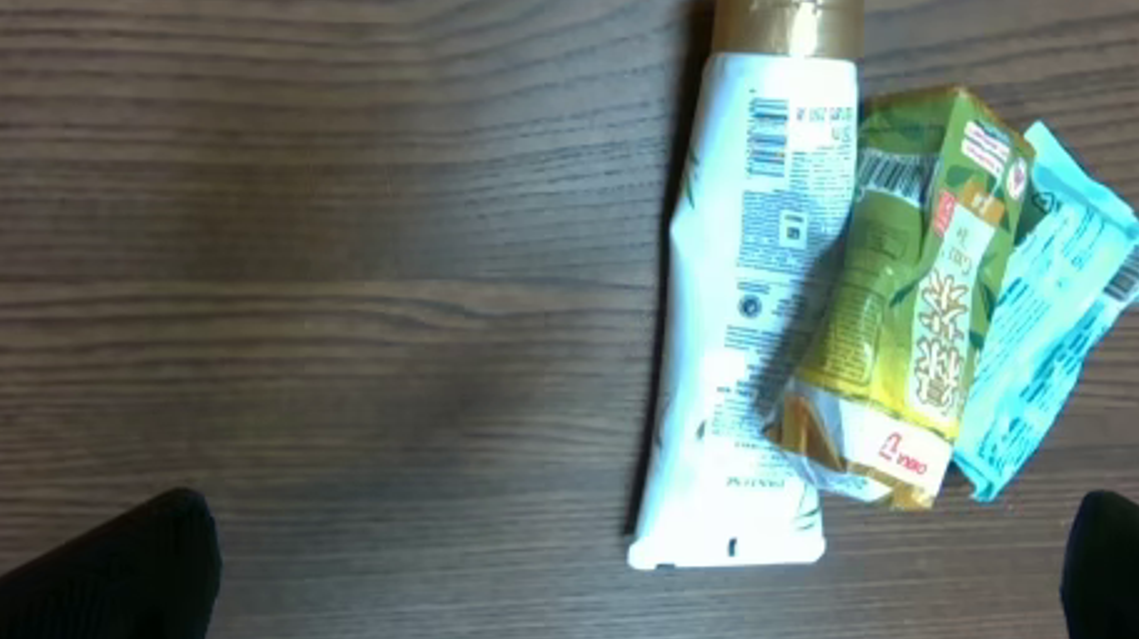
**Question:** What is the real-world size of the green packet seen at (877,388) at its longest in m? Answer in a sentence.
**Answer:** The longest side of the green packet seen at (877,388) is approximately 0.132 metres.

**Question:** Where along the depth axis is the white barcode seen at (770,111), counting from the camera in m? Answer in a sentence.
**Answer:** Relative to the camera, the white barcode seen at (770,111) sits at a depth of 0.257 metres.

**Question:** Which one is less deep in the scene, the green packet seen at (877,388) or the teal packet seen at (1092,268)? Answer in a sentence.
**Answer:** Depth-wise, of the green packet seen at (877,388) and the teal packet seen at (1092,268), the nearer is the green packet.

